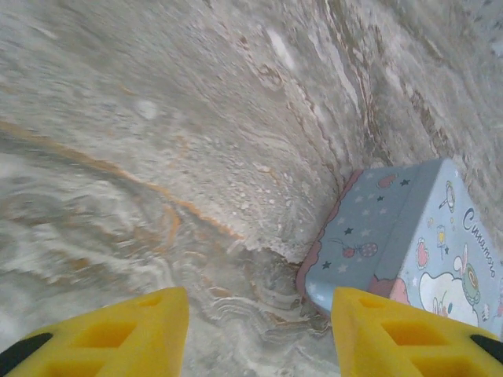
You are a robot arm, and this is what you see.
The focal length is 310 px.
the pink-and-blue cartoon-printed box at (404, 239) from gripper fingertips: 12.9 cm
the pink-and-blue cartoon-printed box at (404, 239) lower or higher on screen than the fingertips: higher
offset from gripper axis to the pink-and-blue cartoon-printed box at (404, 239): 8.8 cm to the right, then 3.6 cm down
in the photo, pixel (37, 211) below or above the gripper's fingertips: above
